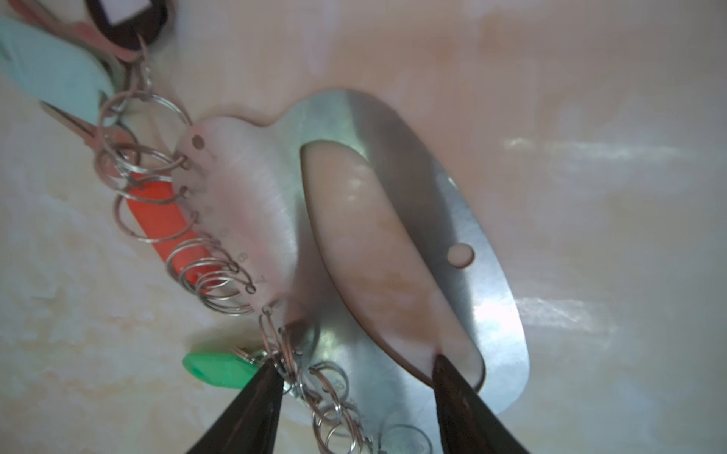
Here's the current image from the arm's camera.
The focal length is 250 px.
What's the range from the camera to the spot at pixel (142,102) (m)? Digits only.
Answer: 0.086
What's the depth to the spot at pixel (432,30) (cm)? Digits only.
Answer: 6.4
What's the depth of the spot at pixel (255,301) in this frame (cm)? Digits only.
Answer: 10.2
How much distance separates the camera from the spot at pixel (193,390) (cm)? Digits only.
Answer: 13.3
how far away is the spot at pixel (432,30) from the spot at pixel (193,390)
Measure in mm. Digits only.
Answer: 179
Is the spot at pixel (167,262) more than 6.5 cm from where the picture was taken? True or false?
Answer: True
